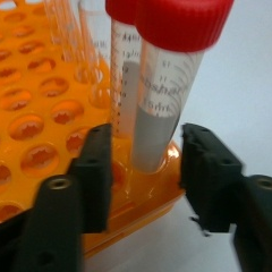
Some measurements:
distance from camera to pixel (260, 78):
9.3 in
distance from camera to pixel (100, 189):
2.9 in
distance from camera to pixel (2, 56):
6.4 in
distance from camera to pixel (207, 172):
3.0 in
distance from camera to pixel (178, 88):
2.7 in
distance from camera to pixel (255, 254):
2.5 in
